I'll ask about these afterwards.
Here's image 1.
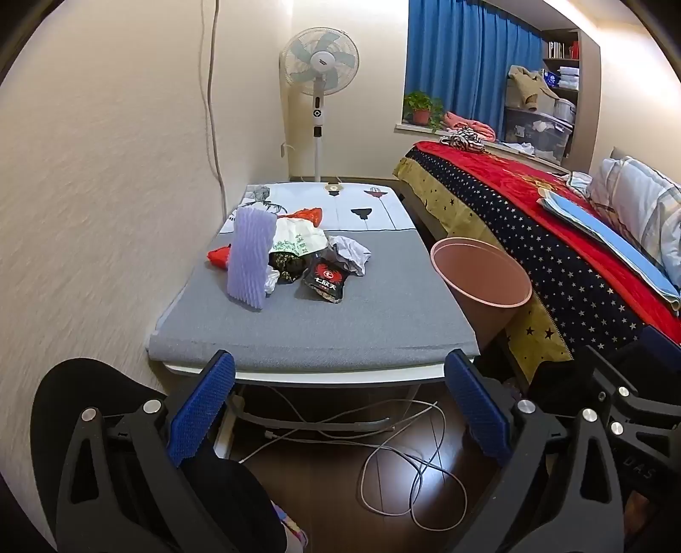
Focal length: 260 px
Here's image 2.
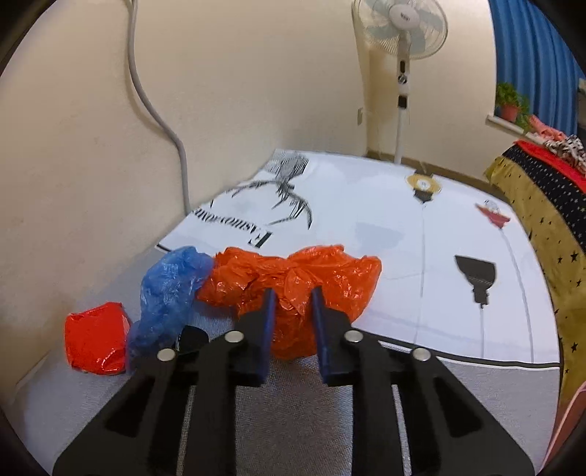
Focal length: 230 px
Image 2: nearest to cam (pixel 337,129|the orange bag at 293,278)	orange bag at 293,278
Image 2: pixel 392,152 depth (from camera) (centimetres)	121.3
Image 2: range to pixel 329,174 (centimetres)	35.3
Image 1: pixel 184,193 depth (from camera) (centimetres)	40.1
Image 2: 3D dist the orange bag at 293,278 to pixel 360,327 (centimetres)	7.0
